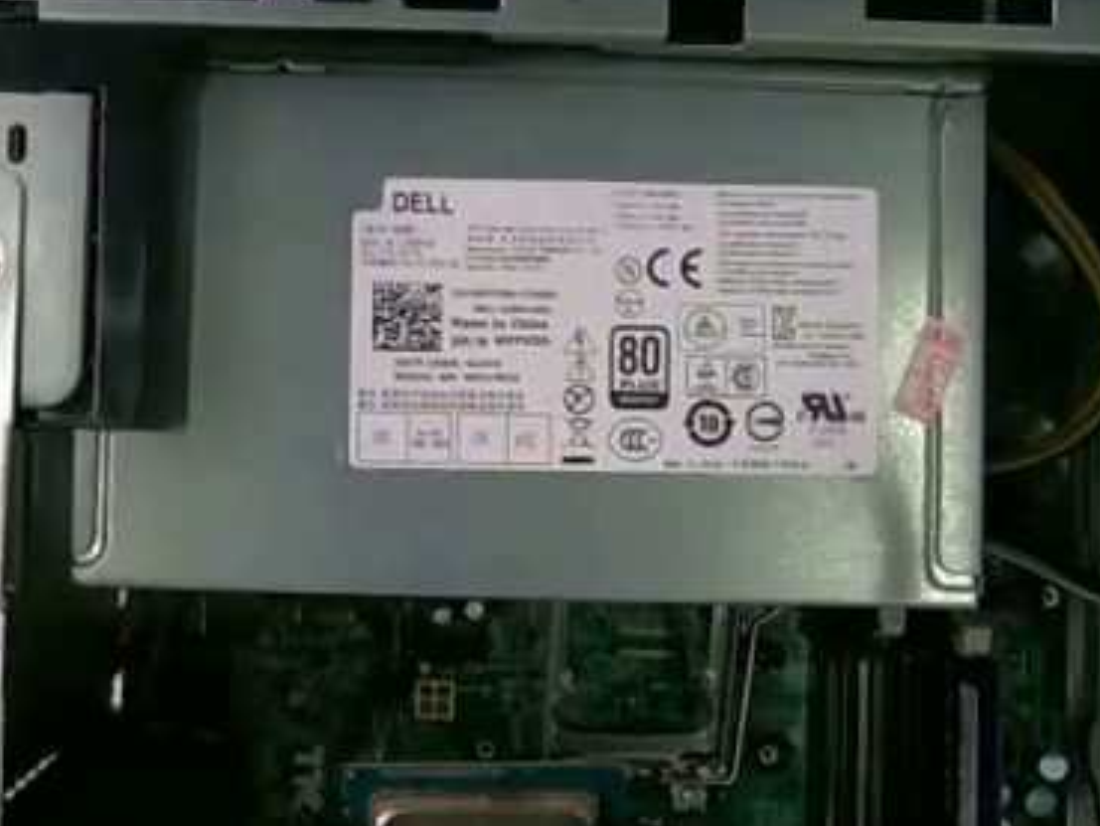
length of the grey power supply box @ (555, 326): 0.117 meters
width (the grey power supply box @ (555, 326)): 0.079 meters
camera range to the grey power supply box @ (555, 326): 0.173 meters
